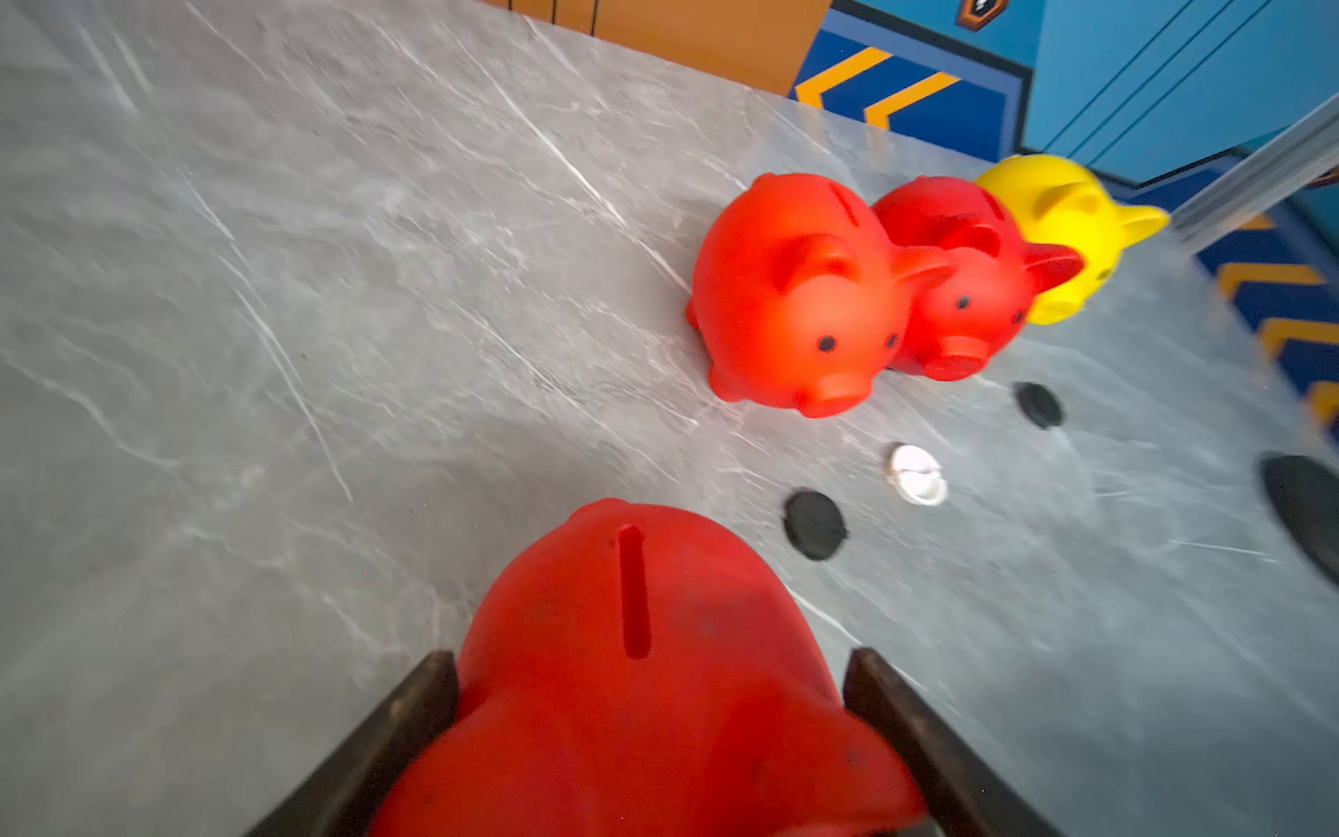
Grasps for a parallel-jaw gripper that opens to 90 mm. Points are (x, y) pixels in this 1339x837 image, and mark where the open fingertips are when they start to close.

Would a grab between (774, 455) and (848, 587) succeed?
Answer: No

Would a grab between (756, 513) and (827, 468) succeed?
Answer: No

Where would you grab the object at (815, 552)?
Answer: [[771, 568], [850, 489]]

